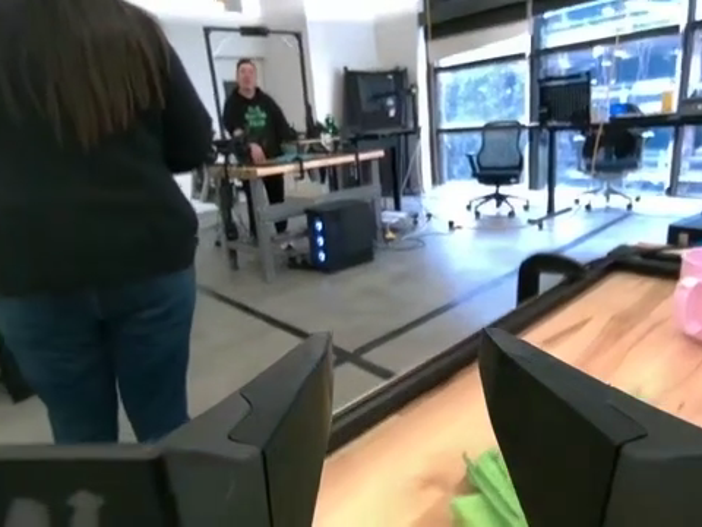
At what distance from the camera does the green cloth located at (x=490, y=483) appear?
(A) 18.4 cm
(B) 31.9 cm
(B) 31.9 cm
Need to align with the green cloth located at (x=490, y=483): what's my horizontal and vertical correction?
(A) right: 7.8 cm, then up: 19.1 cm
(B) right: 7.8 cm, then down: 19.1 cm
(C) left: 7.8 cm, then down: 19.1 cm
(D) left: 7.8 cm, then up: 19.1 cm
(B) right: 7.8 cm, then down: 19.1 cm
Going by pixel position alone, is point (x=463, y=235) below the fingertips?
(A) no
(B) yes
(A) no
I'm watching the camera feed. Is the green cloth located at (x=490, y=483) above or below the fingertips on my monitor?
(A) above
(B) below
(B) below
